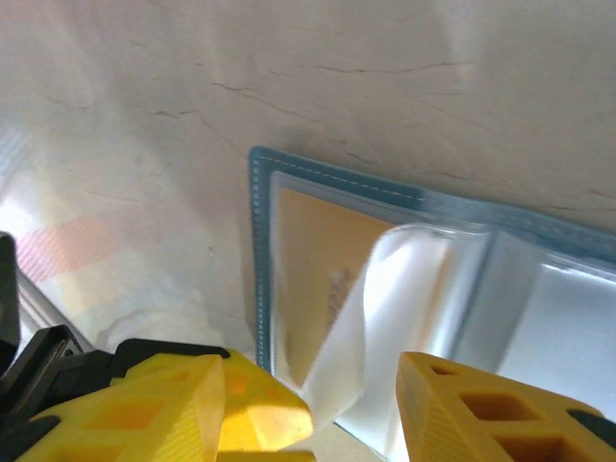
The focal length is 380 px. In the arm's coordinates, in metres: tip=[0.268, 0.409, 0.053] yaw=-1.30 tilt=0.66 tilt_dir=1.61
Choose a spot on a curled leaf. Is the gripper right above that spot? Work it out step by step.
Curled leaf: at (395, 279)
Spot straight below the gripper: (364, 326)
Gap right in the image ≈ 0.009 m
Gap up in the image ≈ 0.016 m
Image right, in the arm's axes = (cos(yaw), sin(yaw)) = (cos(-1.30), sin(-1.30)) = (0.267, -0.964)
Image up, in the arm's axes = (-sin(yaw), cos(yaw)) = (0.964, 0.267)
Move = gap right × image right + gap up × image up = 0.009 × (0.267, -0.964) + 0.016 × (0.964, 0.267) = (0.018, -0.004) m
Target = tip + move = (0.268, 0.409) + (0.018, -0.004) = (0.286, 0.405) m
Length of the move = √(0.018² + (-0.004)²) = 0.018 m
Lined up (within 0.02 m)? 0.018 < 0.02, so yes
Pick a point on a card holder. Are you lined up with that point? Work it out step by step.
Card holder: at (258, 221)
Spot straight below the gripper: (364, 326)
Gap right in the image ≈ -0.049 m
Gap up in the image ≈ 0.022 m
Image right, in the arm's axes = (cos(yaw), sin(yaw)) = (cos(-1.30), sin(-1.30)) = (0.267, -0.964)
Image up, in the arm's axes = (-sin(yaw), cos(yaw)) = (0.964, 0.267)
Move = gap right × image right + gap up × image up = -0.049 × (0.267, -0.964) + 0.022 × (0.964, 0.267) = (0.008, 0.053) m
Target = tip + move = (0.268, 0.409) + (0.008, 0.053) = (0.276, 0.462) m
Length of the move = √(0.008² + 0.053²) = 0.054 m
Lined up (within 0.02 m)? 0.054 ≥ 0.02, so no
